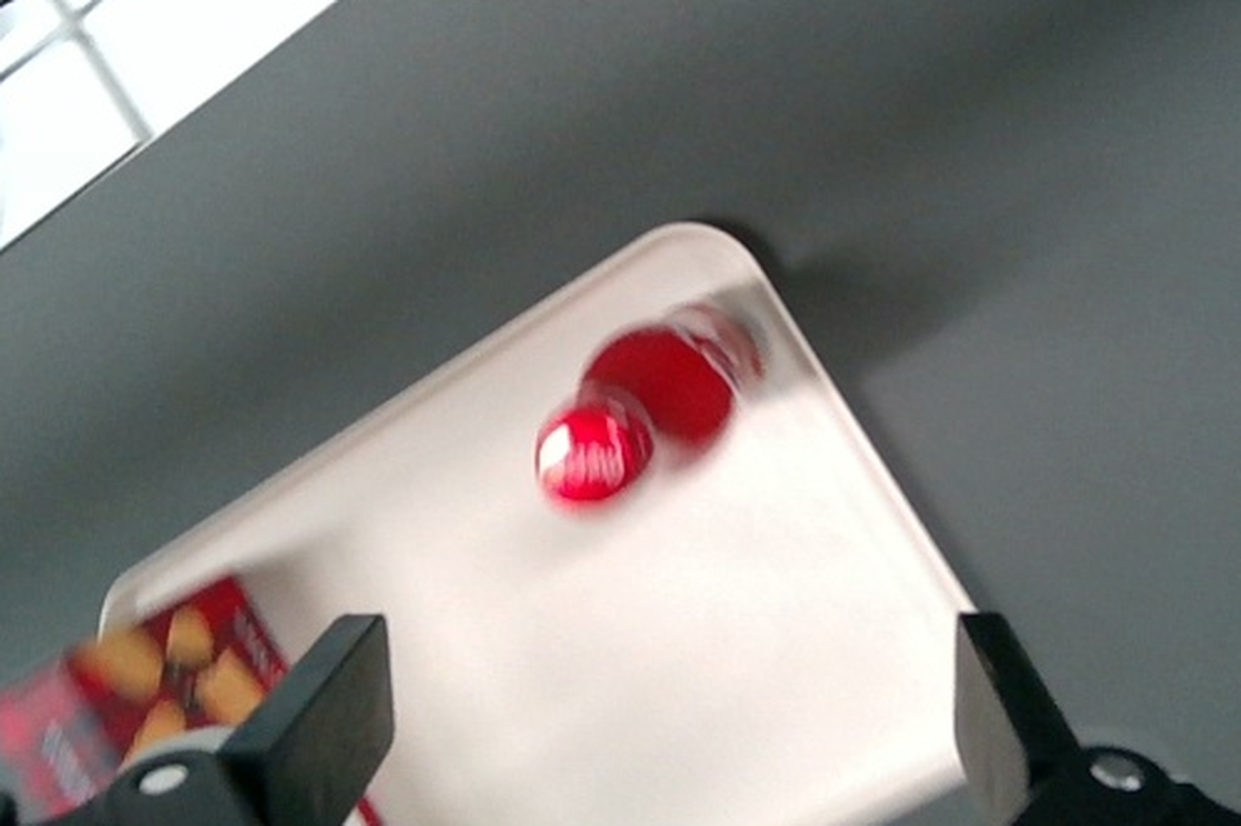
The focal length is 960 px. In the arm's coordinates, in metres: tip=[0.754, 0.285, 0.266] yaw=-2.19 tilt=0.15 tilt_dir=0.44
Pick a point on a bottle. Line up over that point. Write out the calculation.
Bottle: pixel (625, 414)
Where the gripper would land: (783, 395)
Offset right in the image ≈ -0.036 m
Offset up in the image ≈ 0.014 m
Image right, in the arm's axes = (cos(yaw), sin(yaw)) = (cos(-2.19), sin(-2.19)) = (-0.580, -0.814)
Image up, in the arm's axes = (-sin(yaw), cos(yaw)) = (0.814, -0.580)
Move = offset right × image right + offset up × image up = -0.036 × (-0.580, -0.814) + 0.014 × (0.814, -0.580) = (0.032, 0.021) m
Goal = tip + move = (0.754, 0.285) + (0.032, 0.021) = (0.786, 0.306) m
Length of the move = √(0.032² + 0.021²) = 0.038 m
Already lined up (within 0.02 m)? 0.038 ≥ 0.02, so no
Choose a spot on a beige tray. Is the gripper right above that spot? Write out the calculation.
Beige tray: pixel (737, 700)
Where the gripper would land: (783, 395)
Offset right in the image ≈ -0.022 m
Offset up in the image ≈ -0.135 m
Image right, in the arm's axes = (cos(yaw), sin(yaw)) = (cos(-2.19), sin(-2.19)) = (-0.580, -0.814)
Image up, in the arm's axes = (-sin(yaw), cos(yaw)) = (0.814, -0.580)
Move = offset right × image right + offset up × image up = -0.022 × (-0.580, -0.814) + (-0.135) × (0.814, -0.580) = (-0.097, 0.096) m
Goal = tip + move = (0.754, 0.285) + (-0.097, 0.096) = (0.657, 0.381) m
Length of the move = √((-0.097)² + 0.096²) = 0.136 m
Lined up (within 0.02 m)? 0.136 ≥ 0.02, so no
